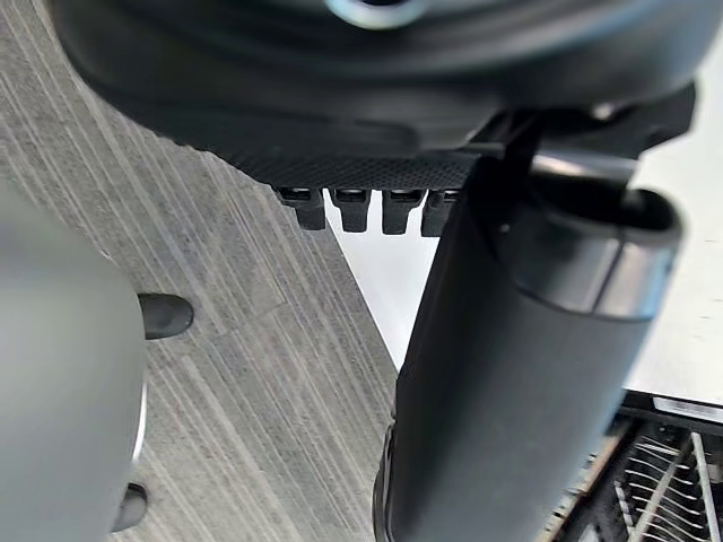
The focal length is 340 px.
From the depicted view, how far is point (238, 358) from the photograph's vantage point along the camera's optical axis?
0.58m

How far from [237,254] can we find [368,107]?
1.926 ft

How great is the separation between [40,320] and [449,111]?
15.9 cm

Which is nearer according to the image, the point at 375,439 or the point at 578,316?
the point at 578,316

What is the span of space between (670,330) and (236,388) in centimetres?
58.9

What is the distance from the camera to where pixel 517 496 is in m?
0.05

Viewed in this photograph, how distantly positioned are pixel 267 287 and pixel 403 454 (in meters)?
0.58

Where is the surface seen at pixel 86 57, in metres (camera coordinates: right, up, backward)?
(-0.039, 0.030, -0.044)

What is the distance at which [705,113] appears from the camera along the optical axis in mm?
212

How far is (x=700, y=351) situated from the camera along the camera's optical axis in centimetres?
28.0

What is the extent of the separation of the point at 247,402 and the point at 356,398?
21.2cm

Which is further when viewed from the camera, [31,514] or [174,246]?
[174,246]

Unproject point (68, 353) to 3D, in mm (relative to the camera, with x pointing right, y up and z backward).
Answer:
(-120, -26, -129)

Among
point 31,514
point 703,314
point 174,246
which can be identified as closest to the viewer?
point 31,514

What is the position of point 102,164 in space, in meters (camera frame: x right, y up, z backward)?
(-0.401, 0.179, -0.488)

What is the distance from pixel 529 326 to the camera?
0.132 feet

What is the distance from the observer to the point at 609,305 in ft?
0.13

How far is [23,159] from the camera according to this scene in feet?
1.46

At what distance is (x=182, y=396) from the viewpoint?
1.759ft

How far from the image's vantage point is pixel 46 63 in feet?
1.49

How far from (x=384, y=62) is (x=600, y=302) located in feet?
0.12

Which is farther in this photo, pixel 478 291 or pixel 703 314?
pixel 703 314

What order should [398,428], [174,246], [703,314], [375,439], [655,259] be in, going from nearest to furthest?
[655,259], [398,428], [703,314], [174,246], [375,439]
